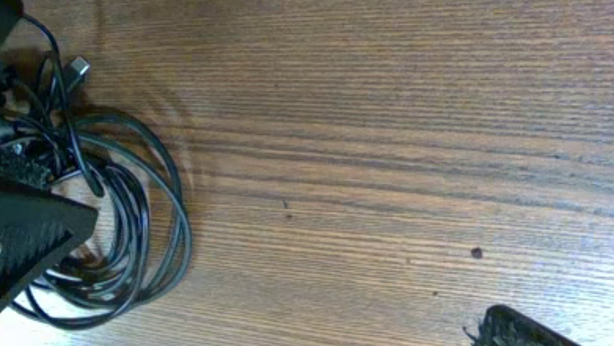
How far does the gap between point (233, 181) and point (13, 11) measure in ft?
0.417

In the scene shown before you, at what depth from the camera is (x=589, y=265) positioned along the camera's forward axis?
0.222 m

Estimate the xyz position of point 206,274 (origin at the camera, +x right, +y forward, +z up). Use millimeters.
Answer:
(-52, 259, -51)

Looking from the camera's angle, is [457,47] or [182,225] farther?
[182,225]

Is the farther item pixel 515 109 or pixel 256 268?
pixel 256 268

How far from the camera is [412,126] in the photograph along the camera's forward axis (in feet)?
0.737

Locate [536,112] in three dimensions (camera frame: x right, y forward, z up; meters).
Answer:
(0.090, 0.214, 0.024)

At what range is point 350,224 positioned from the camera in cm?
23.9

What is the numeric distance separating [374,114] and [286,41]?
1.99 inches

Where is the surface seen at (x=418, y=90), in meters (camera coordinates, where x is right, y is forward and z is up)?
(0.046, 0.221, 0.035)

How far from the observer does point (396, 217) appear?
0.234 meters

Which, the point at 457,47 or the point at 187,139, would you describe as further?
the point at 187,139

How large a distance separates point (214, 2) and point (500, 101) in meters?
0.131

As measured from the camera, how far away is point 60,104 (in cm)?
24.9

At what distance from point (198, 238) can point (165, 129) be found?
5.7cm

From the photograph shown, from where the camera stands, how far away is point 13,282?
0.591 feet

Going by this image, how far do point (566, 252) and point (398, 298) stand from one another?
0.070 m

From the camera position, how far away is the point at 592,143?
21.3cm

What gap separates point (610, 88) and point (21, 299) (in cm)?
31.3

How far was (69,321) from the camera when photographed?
269 millimetres

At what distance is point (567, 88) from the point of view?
210 mm
